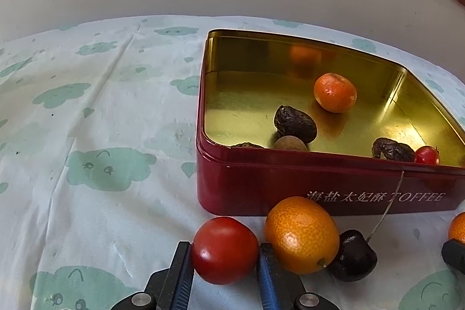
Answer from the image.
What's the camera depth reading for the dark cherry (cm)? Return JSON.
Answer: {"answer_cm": 12.0}
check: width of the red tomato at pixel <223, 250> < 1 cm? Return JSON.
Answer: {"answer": false}
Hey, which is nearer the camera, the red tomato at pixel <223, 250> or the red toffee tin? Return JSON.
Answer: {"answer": "red tomato"}
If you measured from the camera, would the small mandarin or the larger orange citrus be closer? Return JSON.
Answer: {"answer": "larger orange citrus"}
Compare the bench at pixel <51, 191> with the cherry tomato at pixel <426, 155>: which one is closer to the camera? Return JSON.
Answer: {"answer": "bench"}
